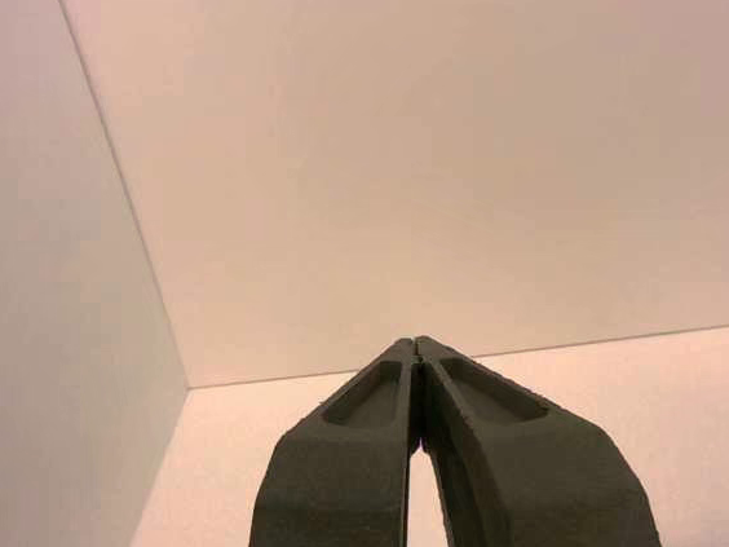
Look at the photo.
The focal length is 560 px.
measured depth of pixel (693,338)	64.4 cm.
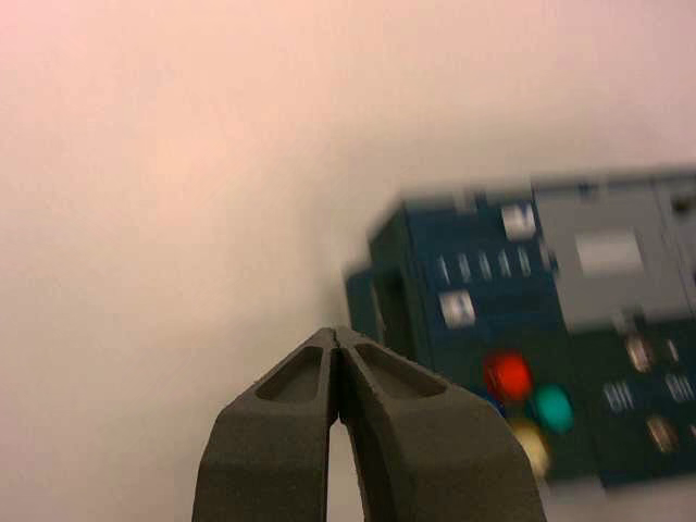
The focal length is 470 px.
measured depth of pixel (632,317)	35.4 cm.
